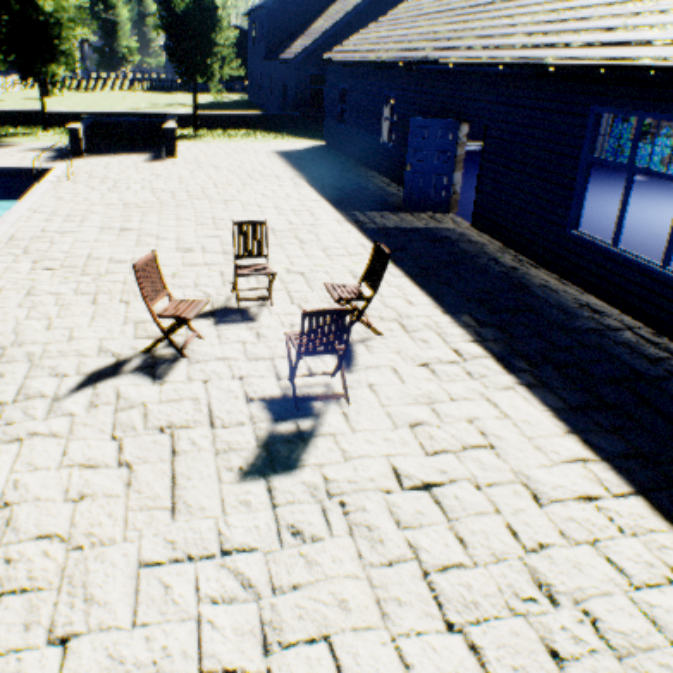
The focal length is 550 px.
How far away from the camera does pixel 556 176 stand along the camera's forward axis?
9.36 meters

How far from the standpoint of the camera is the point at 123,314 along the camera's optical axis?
7.45 m

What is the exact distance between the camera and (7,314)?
23.8ft

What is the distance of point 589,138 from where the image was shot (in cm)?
851

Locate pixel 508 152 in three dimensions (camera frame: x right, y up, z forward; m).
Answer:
(3.35, 3.64, 10.56)

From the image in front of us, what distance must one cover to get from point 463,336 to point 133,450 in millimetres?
4379

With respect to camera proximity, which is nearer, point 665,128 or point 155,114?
point 665,128

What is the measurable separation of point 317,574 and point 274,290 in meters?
5.04

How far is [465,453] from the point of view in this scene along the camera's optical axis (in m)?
5.38

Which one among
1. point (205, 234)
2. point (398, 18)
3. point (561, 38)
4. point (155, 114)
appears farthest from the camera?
point (155, 114)

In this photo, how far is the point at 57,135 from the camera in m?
22.1

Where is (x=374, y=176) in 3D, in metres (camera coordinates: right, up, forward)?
(1.18, 5.12, 16.96)

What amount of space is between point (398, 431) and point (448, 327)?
8.21ft

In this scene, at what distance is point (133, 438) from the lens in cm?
522

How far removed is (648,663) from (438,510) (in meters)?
1.54

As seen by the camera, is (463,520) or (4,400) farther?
(4,400)

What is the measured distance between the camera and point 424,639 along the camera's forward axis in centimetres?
378

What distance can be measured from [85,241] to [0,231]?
1764 mm

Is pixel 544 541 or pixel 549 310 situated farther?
pixel 549 310

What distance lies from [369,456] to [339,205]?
925 centimetres

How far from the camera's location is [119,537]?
4243 mm

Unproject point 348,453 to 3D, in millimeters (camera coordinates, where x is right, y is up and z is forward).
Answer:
(95, -1027, 5254)

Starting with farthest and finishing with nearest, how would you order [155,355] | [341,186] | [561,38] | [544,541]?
[341,186] → [561,38] → [155,355] → [544,541]
